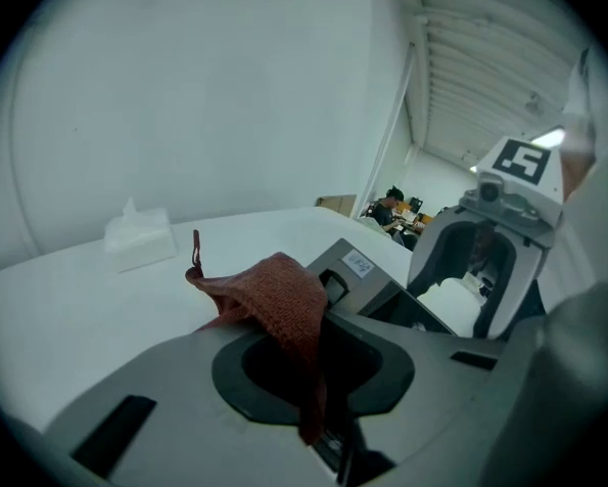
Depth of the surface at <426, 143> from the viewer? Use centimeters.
Its depth is about 331.7 centimeters.

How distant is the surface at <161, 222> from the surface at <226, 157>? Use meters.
approx 0.273 meters

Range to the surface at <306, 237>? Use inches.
It's 14.2 inches away.

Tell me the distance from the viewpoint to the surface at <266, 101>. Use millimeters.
That's 341 millimeters.

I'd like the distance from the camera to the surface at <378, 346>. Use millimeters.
Around 61 millimeters.

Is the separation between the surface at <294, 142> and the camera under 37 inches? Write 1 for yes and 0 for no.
1

